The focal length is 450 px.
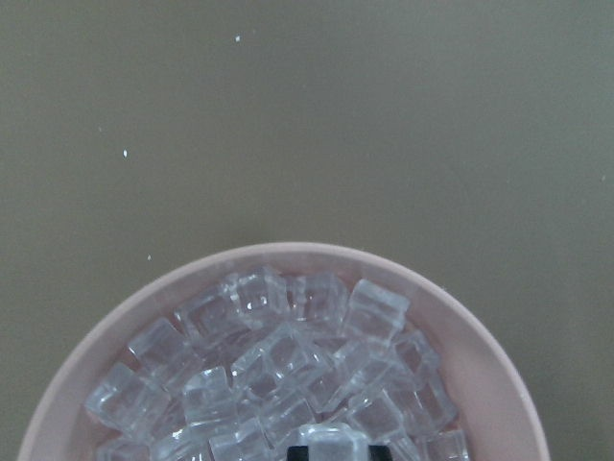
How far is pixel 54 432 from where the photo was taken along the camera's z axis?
0.165m

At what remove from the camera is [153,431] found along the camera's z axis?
19.6 centimetres

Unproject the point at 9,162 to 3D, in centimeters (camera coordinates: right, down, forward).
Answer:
(-17.0, -4.0, 25.3)

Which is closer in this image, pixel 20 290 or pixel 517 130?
pixel 20 290

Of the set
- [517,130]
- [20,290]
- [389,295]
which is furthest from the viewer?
[517,130]

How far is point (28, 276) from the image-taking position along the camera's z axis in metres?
0.249

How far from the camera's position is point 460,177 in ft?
0.906

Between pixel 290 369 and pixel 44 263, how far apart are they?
0.154 meters

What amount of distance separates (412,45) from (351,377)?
0.203 m

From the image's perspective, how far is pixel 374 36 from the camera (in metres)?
0.277

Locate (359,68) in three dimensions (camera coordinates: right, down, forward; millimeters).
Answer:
(32, -101, 275)

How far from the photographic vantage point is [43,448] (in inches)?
6.33

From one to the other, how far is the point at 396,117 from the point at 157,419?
0.689 feet

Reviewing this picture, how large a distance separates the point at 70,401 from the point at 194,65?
0.629 feet

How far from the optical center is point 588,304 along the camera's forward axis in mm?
278

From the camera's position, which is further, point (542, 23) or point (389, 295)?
point (542, 23)

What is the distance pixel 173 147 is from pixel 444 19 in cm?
18.7

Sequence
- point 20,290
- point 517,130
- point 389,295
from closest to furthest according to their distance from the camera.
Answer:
point 389,295 → point 20,290 → point 517,130

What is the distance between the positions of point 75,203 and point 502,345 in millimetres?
265

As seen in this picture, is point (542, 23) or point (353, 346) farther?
point (542, 23)

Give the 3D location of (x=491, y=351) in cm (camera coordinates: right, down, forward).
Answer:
(7.0, 4.5, 17.0)

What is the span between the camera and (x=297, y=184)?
0.267m

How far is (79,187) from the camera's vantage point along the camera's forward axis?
0.837 feet
